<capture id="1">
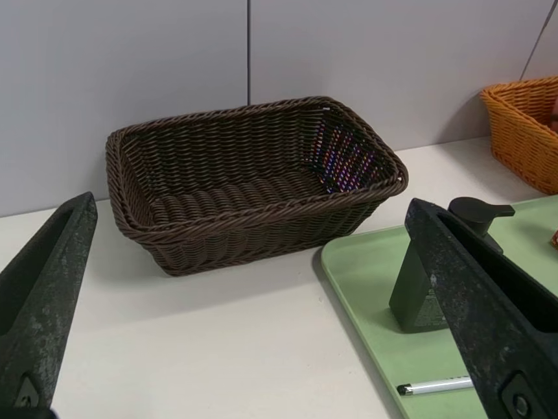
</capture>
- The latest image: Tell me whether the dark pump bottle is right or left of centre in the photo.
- right
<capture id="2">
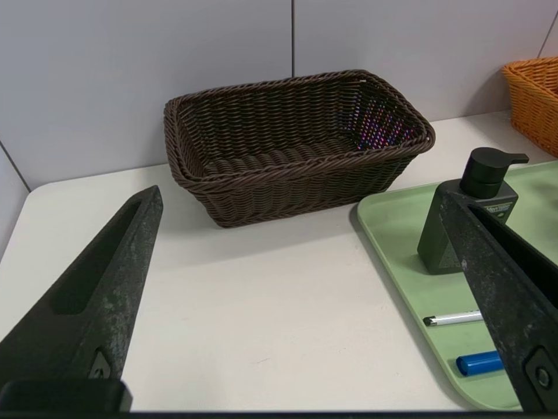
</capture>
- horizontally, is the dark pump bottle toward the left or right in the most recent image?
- right
